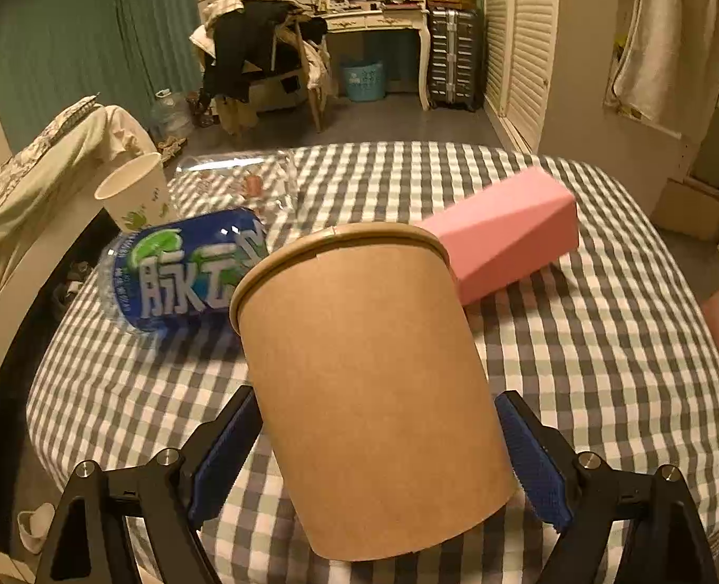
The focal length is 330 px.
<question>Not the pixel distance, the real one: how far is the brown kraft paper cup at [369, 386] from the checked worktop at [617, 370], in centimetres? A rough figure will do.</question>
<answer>Roughly 16 centimetres</answer>
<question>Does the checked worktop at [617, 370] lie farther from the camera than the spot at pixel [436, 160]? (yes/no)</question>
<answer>No</answer>
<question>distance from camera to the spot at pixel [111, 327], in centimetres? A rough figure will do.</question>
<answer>Roughly 21 centimetres</answer>
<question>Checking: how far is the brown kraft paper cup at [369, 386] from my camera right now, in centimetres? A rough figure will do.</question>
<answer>Roughly 8 centimetres</answer>
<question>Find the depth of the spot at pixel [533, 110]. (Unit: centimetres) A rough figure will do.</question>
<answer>Roughly 102 centimetres</answer>
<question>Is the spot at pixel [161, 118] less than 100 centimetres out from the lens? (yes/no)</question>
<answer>No</answer>
